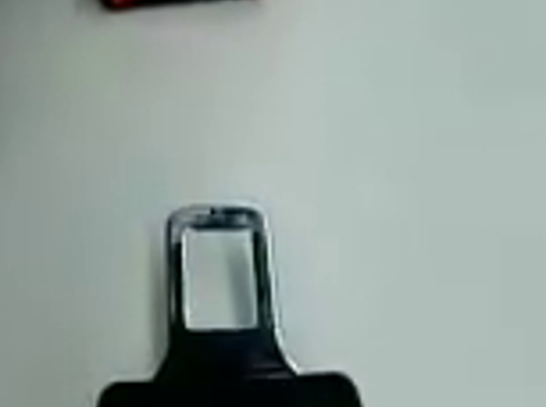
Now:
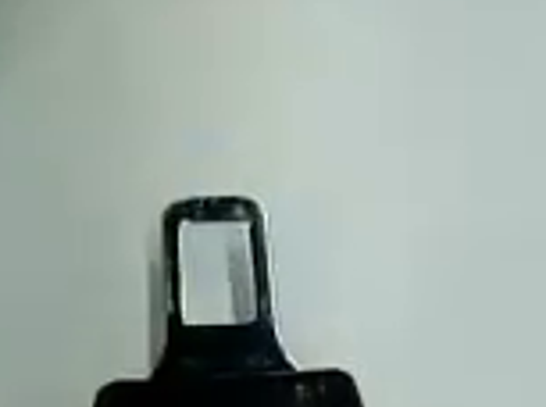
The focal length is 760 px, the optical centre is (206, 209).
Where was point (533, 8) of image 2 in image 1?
out of view
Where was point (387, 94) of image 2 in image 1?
[410, 182]
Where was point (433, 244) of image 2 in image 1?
[470, 351]
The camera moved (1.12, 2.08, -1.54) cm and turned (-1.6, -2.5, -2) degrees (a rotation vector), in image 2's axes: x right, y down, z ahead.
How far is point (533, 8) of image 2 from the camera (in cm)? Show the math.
In image 1: out of view, so can't triangulate
Estimated depth ~ 22.1 cm
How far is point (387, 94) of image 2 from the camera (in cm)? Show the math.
In image 1: (410, 182)
Lens distortion: too large to triangulate
Estimated depth ~ 19.9 cm
